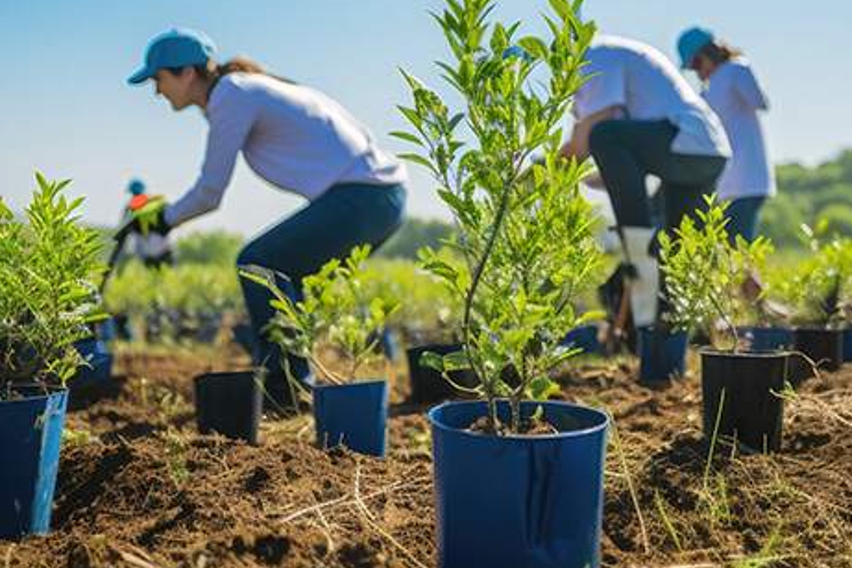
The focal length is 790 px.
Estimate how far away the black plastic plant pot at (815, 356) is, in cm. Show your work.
Edge pixels: (801, 327), (801, 380)
Physical span ≈ 27.3 cm
Span in pixels = 380 - 327 = 53 px
Distance = focal length × physical span / span in pixels = 790 × 27.3 / 53 = 406.9 cm
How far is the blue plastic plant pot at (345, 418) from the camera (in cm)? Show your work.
Edge pixels: (368, 380), (368, 455)
Physical span ≈ 27.6 cm
Span in pixels = 455 - 380 = 75 px
Distance = focal length × physical span / span in pixels = 790 × 27.6 / 75 = 290.7 cm
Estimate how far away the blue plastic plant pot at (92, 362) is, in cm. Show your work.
Edge pixels: (92, 336), (92, 384)
Physical span ≈ 26.3 cm
Span in pixels = 384 - 336 = 48 px
Distance = focal length × physical span / span in pixels = 790 × 26.3 / 48 = 432.9 cm
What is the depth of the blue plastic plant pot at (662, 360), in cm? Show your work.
Edge pixels: (659, 326), (659, 385)
Physical span ≈ 29.9 cm
Span in pixels = 385 - 326 = 59 px
Distance = focal length × physical span / span in pixels = 790 × 29.9 / 59 = 400.4 cm
